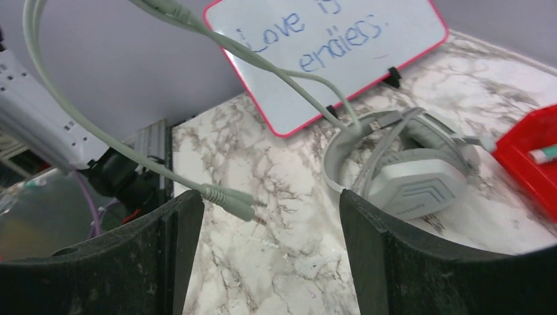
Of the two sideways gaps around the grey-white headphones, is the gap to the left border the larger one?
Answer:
yes
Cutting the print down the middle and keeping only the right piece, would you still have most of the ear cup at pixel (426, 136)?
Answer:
yes
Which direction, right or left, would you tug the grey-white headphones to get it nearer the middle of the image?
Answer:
left
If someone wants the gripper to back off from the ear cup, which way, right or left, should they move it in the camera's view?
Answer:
left
